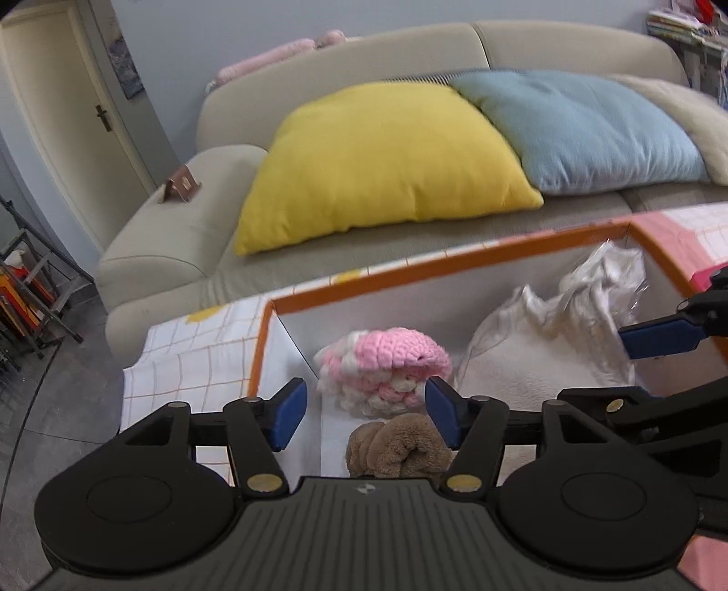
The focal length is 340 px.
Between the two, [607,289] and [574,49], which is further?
[574,49]

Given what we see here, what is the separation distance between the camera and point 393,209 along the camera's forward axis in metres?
0.42

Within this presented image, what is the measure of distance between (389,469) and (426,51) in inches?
42.90

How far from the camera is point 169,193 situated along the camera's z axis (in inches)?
25.19

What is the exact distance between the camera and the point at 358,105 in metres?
0.52

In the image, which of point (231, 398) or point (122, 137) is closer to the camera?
point (231, 398)

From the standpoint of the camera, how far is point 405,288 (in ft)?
0.78

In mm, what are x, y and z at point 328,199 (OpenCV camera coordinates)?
(-49, -137, 425)

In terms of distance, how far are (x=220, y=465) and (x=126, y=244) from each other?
53.5cm

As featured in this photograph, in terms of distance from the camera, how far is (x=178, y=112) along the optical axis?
1055 millimetres

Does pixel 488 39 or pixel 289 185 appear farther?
pixel 488 39

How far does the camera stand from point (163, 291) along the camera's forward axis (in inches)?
21.98

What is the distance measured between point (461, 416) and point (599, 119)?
1.767 ft

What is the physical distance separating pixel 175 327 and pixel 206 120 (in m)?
0.86

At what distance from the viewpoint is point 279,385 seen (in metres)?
0.22

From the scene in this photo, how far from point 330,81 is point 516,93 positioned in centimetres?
64.7

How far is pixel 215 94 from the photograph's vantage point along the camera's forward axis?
909mm

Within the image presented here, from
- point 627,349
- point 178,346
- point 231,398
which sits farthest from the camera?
point 178,346

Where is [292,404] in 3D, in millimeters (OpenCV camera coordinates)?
(-27, 36, 118)

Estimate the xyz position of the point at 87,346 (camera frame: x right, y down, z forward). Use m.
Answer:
(-1.398, 0.208, 1.268)

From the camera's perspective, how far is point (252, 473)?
0.211 ft

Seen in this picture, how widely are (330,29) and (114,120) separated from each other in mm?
2024

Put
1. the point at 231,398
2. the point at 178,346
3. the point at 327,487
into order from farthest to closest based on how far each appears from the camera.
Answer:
the point at 178,346 → the point at 231,398 → the point at 327,487
